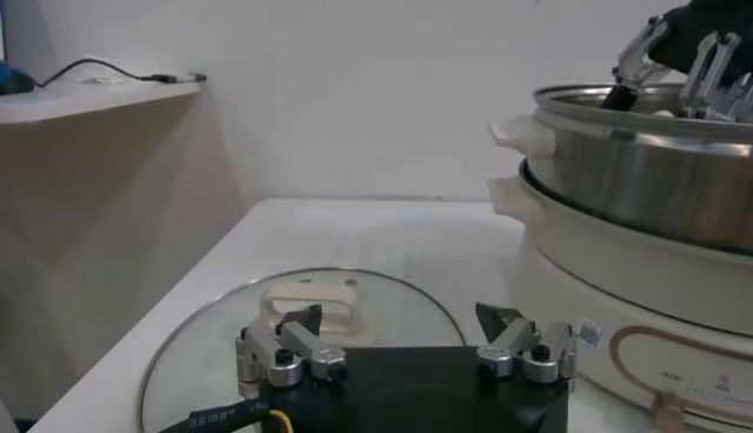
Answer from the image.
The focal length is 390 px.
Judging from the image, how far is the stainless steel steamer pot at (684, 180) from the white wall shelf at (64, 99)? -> around 58 centimetres
